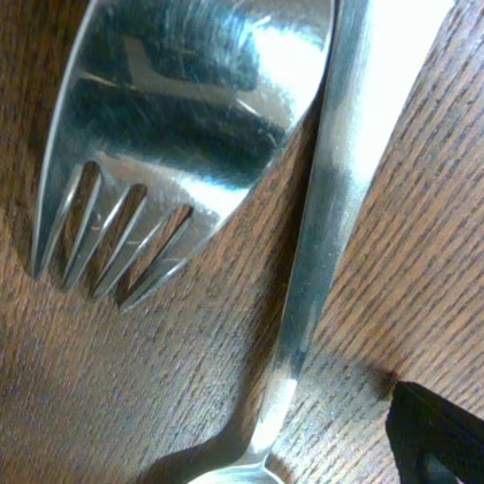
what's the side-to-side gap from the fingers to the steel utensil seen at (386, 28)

It comes to 1.1 inches right.

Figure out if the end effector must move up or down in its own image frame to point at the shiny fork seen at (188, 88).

Up, in the camera frame.

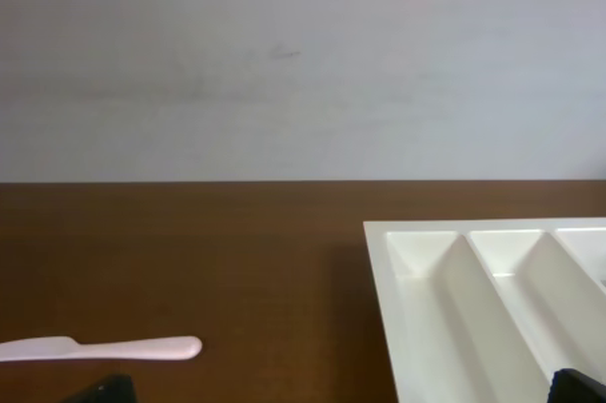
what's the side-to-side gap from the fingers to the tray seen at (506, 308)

It comes to 4.6 inches right.

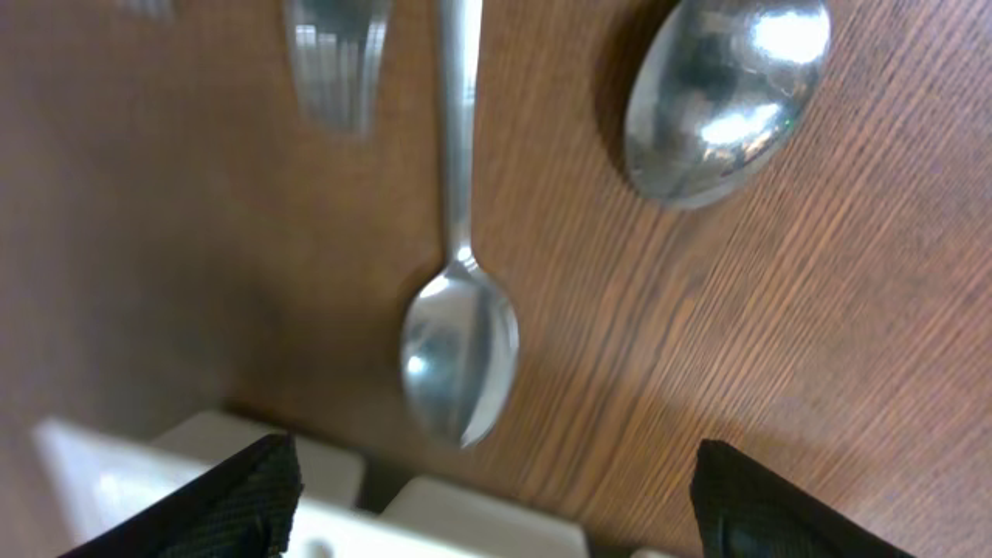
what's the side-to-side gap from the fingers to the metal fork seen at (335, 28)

It comes to 1.8 inches left.

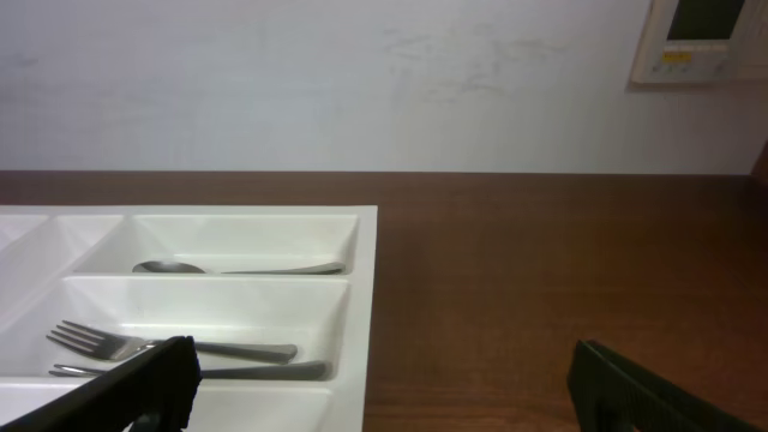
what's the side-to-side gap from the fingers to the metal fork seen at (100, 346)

It comes to 8.9 inches left.

